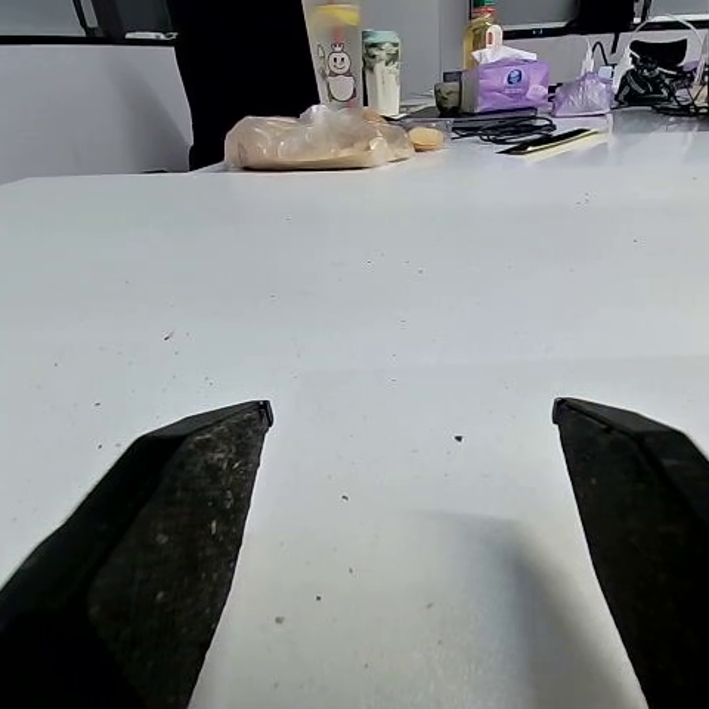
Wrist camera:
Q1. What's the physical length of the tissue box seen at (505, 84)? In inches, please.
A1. 5.7 inches.

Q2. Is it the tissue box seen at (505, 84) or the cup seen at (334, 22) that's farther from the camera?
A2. The tissue box.

